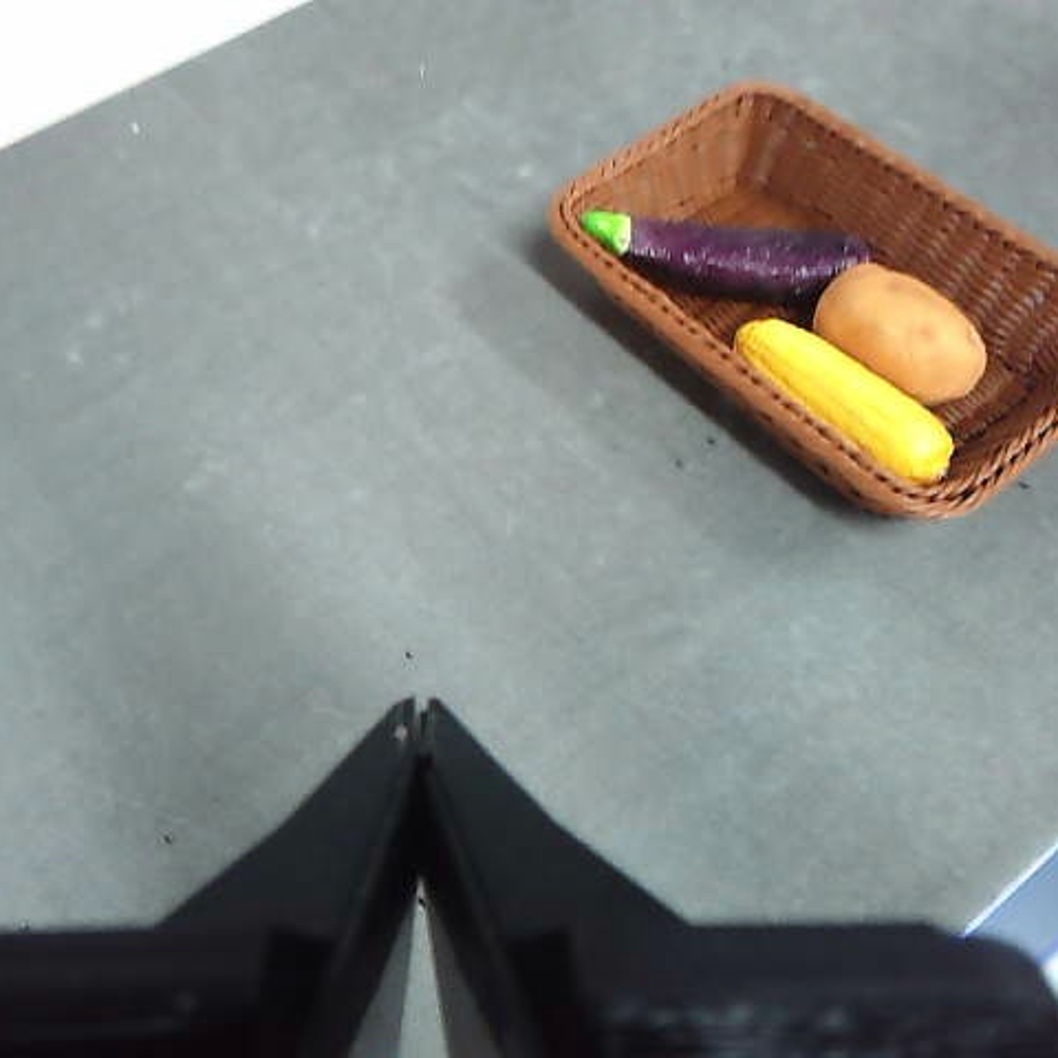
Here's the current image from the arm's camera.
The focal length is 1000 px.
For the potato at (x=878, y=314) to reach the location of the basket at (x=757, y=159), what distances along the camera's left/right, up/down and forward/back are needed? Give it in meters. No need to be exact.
0.02 m left, 0.13 m up, 0.12 m forward

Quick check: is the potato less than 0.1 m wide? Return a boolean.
True

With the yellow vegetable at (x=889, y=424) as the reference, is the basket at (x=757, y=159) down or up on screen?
Up

